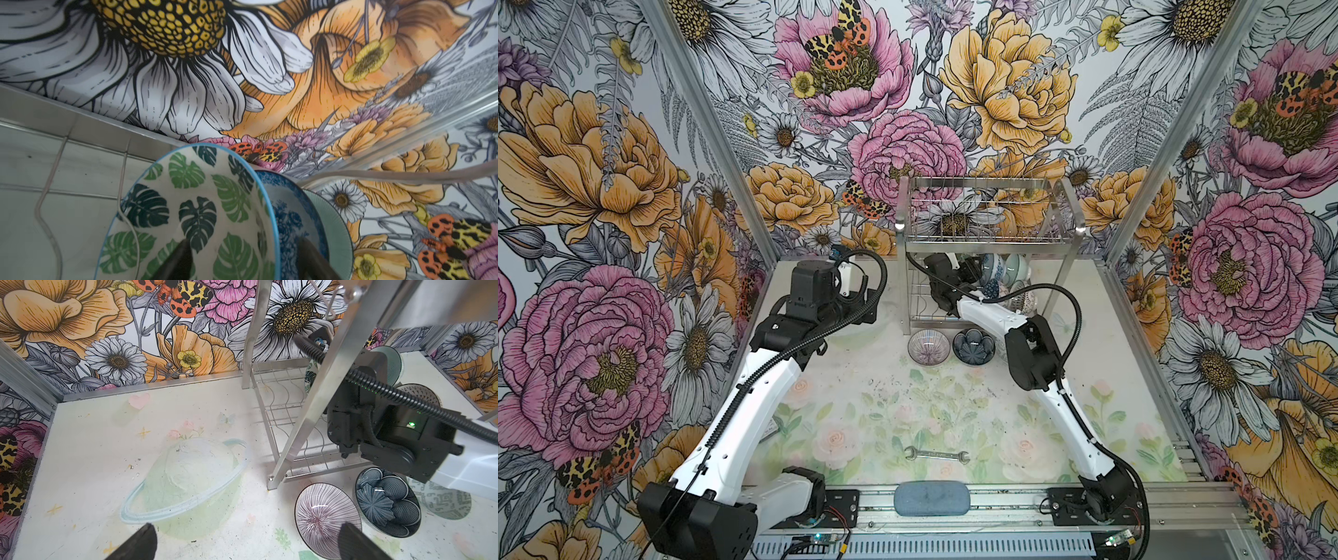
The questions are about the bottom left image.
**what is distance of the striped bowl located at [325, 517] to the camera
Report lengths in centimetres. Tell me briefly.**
Estimated at 36 cm.

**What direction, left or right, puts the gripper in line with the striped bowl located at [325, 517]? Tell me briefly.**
Right, that's it.

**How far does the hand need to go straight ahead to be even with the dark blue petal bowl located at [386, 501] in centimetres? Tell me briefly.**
Close to 21 cm.

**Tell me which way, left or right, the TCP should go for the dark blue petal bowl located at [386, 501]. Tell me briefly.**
Easy: right.

